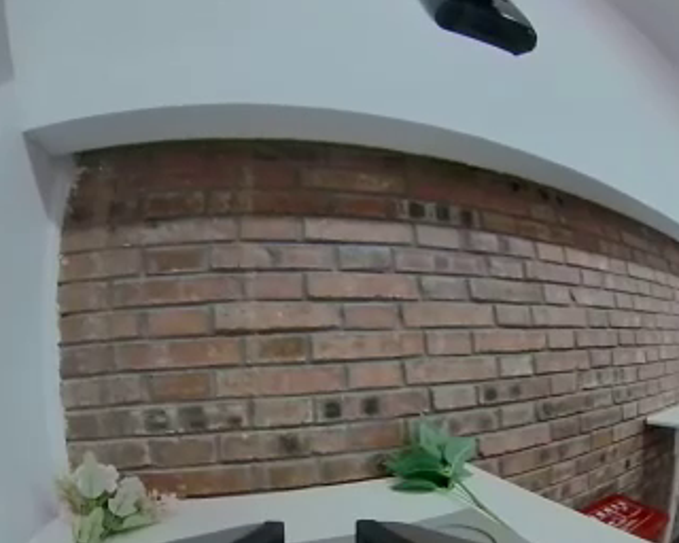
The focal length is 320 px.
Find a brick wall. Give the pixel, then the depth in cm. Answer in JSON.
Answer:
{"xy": [338, 314], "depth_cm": 61.4}

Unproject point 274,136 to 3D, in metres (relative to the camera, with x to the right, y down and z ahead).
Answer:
(-0.121, -0.266, 0.630)

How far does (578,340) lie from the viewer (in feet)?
2.563

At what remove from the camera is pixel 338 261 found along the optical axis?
649 millimetres

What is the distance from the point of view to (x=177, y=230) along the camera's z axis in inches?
23.06

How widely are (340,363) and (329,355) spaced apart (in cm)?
2.6

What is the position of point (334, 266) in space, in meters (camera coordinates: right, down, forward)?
(-0.010, -0.011, 0.643)

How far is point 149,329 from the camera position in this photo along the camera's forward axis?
0.515 m

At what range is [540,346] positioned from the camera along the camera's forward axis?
0.732 metres

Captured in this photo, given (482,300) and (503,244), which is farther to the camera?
(503,244)

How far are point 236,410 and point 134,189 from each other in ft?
1.577

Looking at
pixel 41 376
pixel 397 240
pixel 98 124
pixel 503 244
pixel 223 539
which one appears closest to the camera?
pixel 223 539

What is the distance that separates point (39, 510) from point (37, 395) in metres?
0.191

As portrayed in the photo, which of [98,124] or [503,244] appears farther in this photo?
[503,244]

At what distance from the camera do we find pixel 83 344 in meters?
0.476

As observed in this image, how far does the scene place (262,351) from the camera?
0.555 metres

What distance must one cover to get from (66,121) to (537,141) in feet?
3.106

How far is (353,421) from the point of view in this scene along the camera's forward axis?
0.557 meters
